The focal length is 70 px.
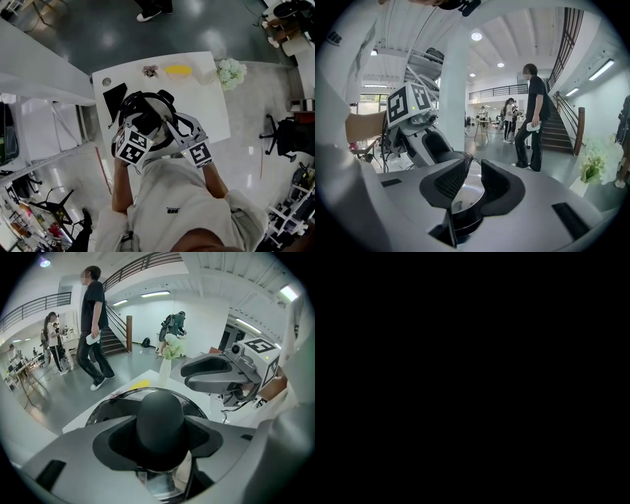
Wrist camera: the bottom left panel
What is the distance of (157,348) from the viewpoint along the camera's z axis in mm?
2847

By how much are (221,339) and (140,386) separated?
3051mm

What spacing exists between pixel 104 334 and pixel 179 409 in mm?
3538

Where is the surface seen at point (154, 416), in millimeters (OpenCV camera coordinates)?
(-6, 50, 94)

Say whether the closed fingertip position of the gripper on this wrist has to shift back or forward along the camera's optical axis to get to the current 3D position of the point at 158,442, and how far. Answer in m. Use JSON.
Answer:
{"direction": "back", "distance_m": 0.038}

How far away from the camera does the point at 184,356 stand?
9.595 ft

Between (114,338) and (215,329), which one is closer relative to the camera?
(215,329)

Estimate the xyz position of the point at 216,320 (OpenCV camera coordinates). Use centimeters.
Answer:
(194.5, -198.9, 172.6)

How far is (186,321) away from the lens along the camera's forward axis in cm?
227.4

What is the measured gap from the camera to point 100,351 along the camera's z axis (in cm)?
92.7

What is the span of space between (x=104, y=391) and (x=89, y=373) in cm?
40.5

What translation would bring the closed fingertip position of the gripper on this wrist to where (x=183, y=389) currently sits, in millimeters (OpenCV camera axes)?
(186, 26, 463)

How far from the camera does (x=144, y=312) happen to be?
9.152 ft

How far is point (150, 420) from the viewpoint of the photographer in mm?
89

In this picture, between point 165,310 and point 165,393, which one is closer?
point 165,393

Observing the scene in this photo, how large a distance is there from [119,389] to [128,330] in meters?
2.577

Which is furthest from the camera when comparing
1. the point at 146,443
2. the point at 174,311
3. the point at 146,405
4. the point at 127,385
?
the point at 174,311

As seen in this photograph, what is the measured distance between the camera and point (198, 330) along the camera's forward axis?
7.221 feet

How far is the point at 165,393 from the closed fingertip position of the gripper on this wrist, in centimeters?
3.1

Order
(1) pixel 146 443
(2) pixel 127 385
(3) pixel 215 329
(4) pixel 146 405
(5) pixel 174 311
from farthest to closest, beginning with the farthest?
1. (5) pixel 174 311
2. (3) pixel 215 329
3. (2) pixel 127 385
4. (4) pixel 146 405
5. (1) pixel 146 443

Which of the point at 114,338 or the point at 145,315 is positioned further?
the point at 145,315

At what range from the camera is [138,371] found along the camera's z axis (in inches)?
68.11

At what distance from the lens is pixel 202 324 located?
6.705 feet

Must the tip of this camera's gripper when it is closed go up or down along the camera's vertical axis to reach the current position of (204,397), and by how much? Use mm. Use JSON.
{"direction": "down", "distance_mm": 91}

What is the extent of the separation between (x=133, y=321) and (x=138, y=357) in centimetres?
266.0

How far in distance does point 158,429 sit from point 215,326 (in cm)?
321.3

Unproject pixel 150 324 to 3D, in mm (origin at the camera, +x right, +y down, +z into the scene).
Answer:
(-372, -2530, 2953)
